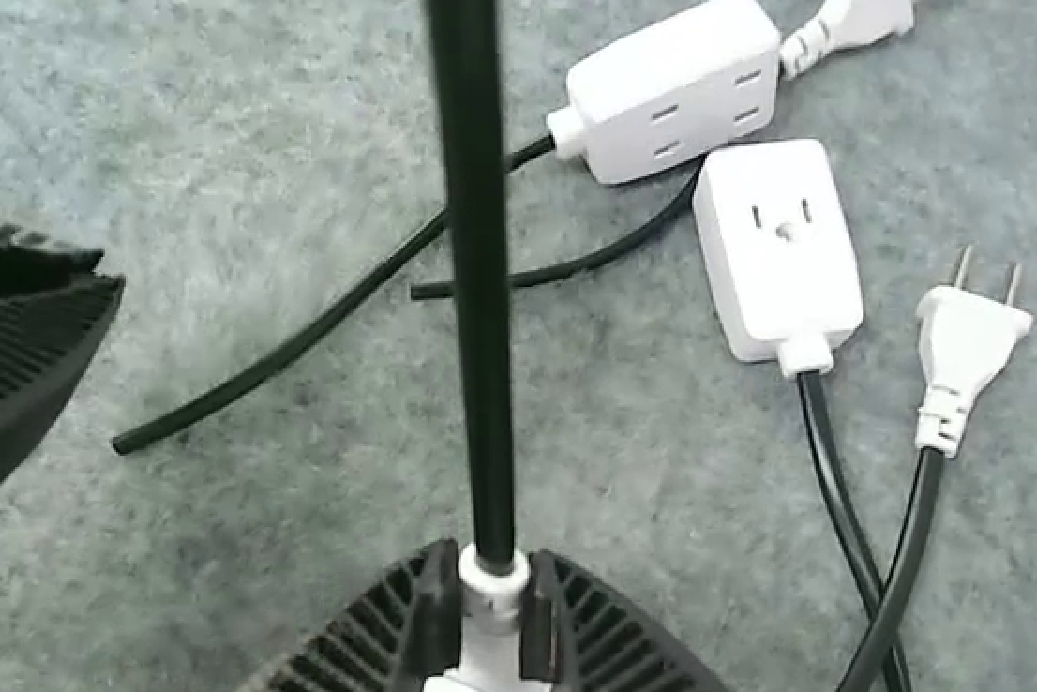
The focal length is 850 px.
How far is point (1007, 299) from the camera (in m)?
0.22
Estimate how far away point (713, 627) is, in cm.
19.9
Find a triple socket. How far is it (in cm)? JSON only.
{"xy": [666, 109], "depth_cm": 20.4}
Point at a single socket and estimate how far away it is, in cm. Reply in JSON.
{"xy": [782, 240], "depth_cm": 20.3}
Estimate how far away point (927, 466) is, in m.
0.20
